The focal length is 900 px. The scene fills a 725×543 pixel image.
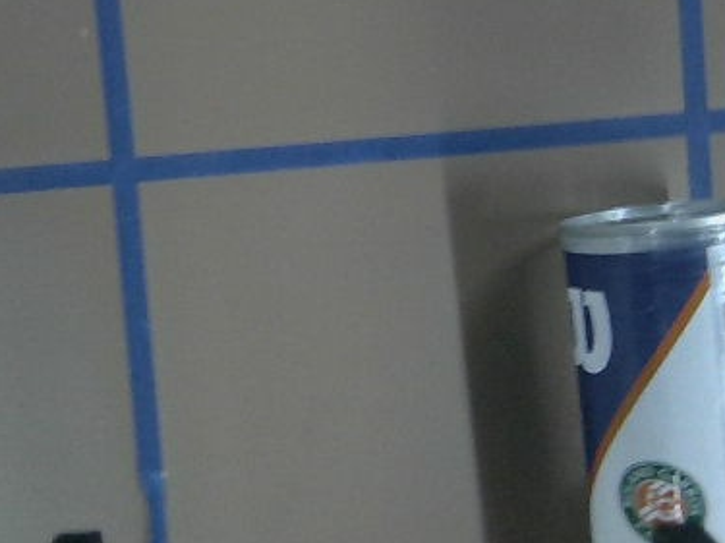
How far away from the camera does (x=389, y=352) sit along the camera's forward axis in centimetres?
35.7

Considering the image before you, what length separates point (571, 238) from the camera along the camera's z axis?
33.5 centimetres

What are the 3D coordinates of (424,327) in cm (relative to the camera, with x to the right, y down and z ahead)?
(2.4, 2.2, 35.8)

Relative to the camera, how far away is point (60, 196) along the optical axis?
1.100ft

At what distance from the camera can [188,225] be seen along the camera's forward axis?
343 mm

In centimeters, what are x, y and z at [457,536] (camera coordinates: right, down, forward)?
(3.7, 10.5, 36.7)

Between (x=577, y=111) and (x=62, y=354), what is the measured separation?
0.22 m

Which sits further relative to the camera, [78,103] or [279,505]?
[279,505]

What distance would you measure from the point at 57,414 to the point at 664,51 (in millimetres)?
280

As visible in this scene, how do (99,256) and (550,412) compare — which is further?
(550,412)

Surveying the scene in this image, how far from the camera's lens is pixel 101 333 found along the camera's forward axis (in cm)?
34.2

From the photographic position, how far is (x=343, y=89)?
34.8 cm

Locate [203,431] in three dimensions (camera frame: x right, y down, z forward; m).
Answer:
(-0.062, 0.062, 0.350)

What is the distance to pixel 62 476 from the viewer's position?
1.129 ft

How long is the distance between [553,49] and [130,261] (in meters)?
0.19

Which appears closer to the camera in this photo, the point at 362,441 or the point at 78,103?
the point at 78,103

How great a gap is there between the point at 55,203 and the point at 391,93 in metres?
0.14

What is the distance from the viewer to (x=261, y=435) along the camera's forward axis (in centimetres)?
35.4

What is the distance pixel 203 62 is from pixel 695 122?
0.652ft

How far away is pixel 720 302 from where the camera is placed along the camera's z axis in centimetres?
31.5

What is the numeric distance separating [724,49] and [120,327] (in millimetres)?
265
